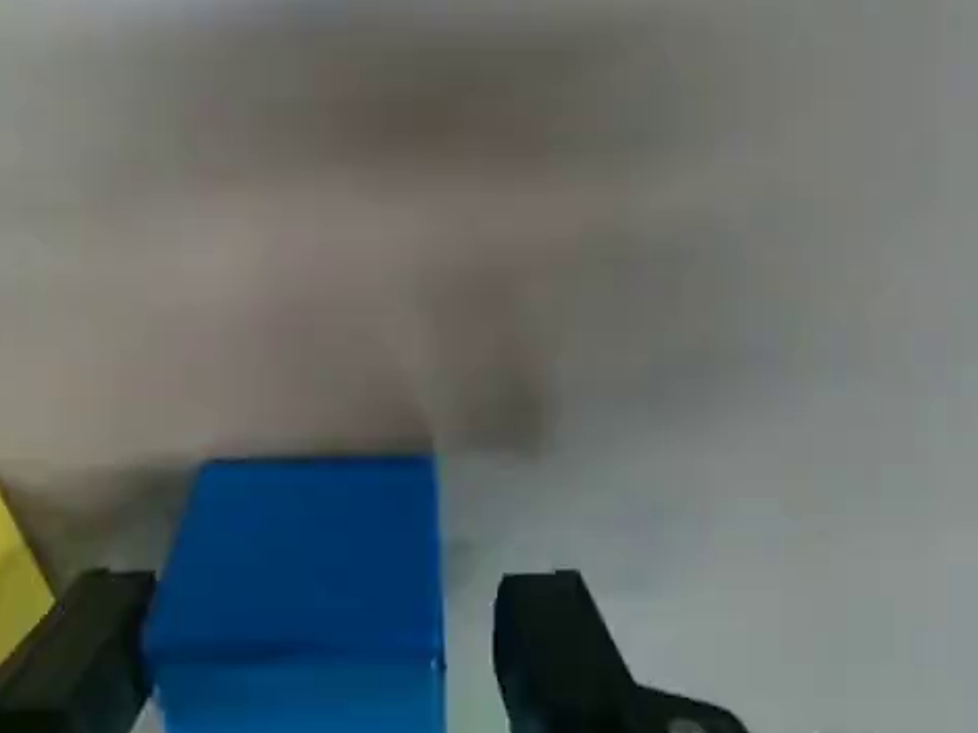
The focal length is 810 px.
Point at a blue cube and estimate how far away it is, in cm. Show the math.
Pixel: (294, 634)
Endpoints: (144, 642), (441, 635)
Size in the image = sqrt((441 - 144)^2 + (642 - 635)^2) = 297 px
Physical size ≈ 4.6 cm
Distance from the camera = focal length * physical size / size in the image = 810 * 4.6 / 297 = 12.5 cm
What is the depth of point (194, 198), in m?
0.14
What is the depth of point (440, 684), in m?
0.13
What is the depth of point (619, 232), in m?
0.14
